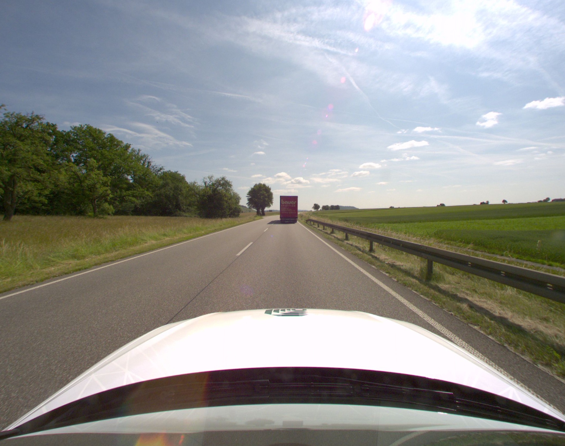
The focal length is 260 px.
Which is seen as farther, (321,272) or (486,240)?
(486,240)

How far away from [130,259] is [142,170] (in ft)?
247

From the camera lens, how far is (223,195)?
45.0m

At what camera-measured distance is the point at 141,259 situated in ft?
29.5

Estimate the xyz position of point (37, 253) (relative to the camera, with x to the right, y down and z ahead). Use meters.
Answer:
(-9.58, 1.17, 10.09)

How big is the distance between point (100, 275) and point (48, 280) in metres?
1.04

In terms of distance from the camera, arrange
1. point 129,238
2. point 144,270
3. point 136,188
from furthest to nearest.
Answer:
point 136,188, point 129,238, point 144,270

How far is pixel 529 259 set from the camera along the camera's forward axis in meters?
15.1

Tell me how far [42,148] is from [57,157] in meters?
38.1

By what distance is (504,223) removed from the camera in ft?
123

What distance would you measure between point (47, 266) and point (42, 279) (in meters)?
2.99

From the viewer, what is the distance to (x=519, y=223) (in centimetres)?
3699

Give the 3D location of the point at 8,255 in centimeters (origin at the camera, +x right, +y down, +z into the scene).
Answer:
(-948, 110, 894)

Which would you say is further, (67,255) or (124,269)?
(67,255)

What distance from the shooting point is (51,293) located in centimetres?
520

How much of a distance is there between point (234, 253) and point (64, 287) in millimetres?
5105

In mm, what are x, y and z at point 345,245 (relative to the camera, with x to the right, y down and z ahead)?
(2796, 974, 11364)

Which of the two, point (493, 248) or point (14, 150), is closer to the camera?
point (493, 248)

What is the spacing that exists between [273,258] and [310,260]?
127 cm

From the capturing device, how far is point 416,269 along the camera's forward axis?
630 centimetres

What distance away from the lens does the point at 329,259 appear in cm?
833

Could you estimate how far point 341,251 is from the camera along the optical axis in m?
9.91

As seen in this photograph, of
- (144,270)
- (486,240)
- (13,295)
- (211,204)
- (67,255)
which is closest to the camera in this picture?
(13,295)
